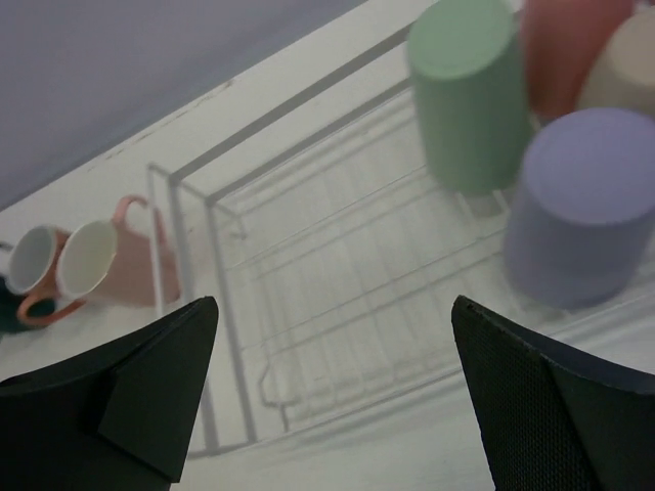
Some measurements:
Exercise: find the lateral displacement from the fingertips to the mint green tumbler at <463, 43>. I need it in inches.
2.8 to the right

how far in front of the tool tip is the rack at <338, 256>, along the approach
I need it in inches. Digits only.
7.0

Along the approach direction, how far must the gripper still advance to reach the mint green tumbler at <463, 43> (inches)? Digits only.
5.9

